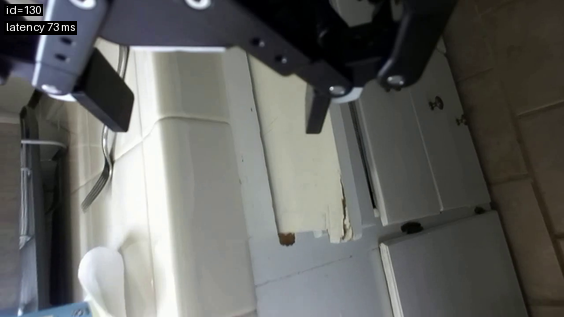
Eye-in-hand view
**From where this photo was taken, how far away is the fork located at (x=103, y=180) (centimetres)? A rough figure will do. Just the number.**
34

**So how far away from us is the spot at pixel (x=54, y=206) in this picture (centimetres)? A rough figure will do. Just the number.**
46

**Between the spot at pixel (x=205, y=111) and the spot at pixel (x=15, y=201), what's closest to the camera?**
spot at pixel (x=205, y=111)

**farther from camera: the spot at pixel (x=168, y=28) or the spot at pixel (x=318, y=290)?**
spot at pixel (x=318, y=290)

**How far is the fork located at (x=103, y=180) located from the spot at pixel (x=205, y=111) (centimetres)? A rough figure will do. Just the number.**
15

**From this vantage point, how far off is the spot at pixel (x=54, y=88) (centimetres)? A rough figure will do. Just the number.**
11

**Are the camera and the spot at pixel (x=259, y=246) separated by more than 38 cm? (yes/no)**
no

